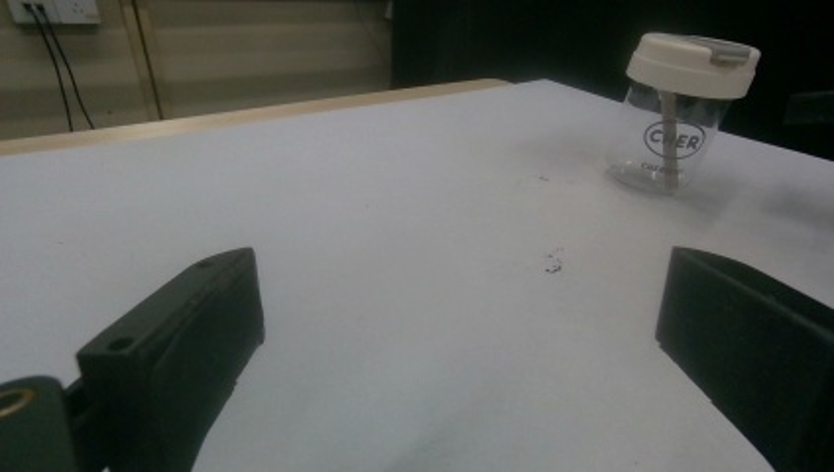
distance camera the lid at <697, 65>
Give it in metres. 0.291 metres.
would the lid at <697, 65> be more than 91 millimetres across No.
